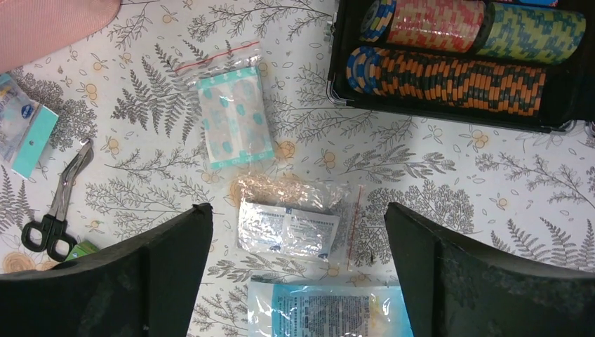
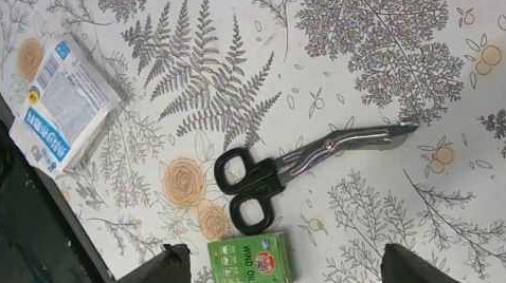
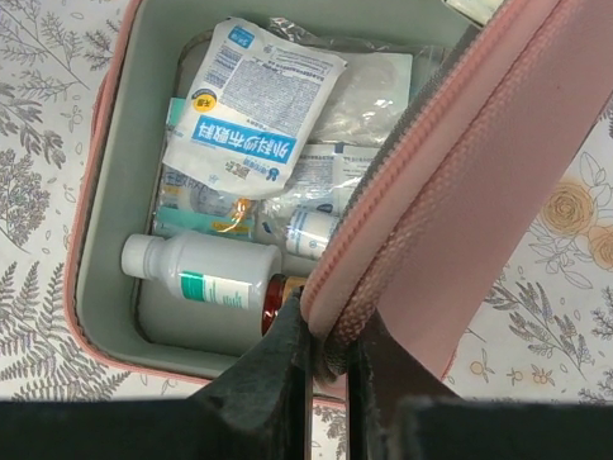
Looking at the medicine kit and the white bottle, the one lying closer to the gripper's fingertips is the medicine kit.
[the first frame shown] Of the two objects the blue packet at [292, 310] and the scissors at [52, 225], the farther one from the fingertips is the scissors.
